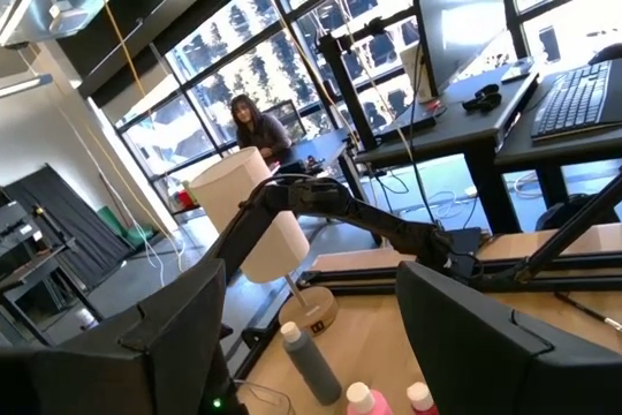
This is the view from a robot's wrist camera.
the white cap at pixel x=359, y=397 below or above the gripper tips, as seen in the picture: below
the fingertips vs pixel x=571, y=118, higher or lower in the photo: lower
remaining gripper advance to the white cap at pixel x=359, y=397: 24 cm
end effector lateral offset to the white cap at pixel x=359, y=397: 9 cm to the right
